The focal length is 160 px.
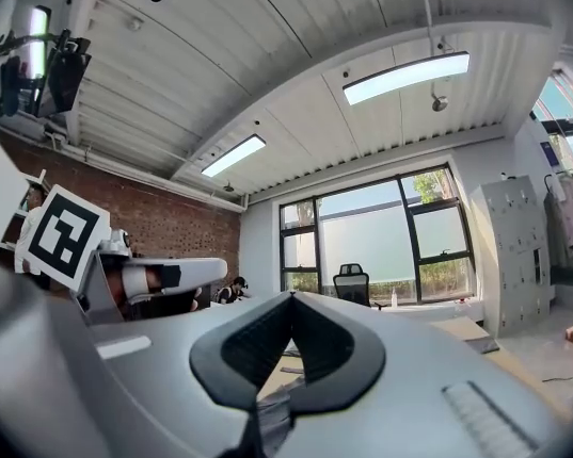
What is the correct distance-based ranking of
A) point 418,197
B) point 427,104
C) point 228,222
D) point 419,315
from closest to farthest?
point 427,104 < point 419,315 < point 418,197 < point 228,222

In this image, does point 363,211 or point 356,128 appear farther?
point 363,211

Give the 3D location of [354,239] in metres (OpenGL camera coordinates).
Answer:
(1.214, -0.193, -2.726)

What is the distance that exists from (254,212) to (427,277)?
3693 mm

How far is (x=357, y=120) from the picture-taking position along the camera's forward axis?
166.4cm

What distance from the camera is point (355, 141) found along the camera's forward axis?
2039 millimetres

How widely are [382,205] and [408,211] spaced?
450 mm

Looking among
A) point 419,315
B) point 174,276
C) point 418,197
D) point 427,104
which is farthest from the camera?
point 418,197

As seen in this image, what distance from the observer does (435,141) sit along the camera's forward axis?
5.500 feet

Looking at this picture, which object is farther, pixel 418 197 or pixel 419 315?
pixel 418 197

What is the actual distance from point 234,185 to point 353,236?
106.01 inches

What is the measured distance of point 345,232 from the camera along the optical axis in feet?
9.355

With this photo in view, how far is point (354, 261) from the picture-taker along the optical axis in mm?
2669

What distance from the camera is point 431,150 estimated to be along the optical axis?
174.3 cm

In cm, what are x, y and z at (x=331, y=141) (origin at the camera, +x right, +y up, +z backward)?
(64.6, 127.6, -207.4)

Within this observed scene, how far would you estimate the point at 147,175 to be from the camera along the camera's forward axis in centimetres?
205.0

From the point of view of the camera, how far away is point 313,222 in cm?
326.6

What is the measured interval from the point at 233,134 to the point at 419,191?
3.022 meters

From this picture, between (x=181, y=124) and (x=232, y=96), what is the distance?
2.673 feet

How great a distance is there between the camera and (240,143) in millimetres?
1657

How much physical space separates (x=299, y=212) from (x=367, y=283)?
2036mm

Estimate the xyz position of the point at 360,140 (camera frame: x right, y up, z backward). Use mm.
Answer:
(1080, 1303, -2014)

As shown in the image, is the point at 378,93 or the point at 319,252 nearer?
the point at 378,93
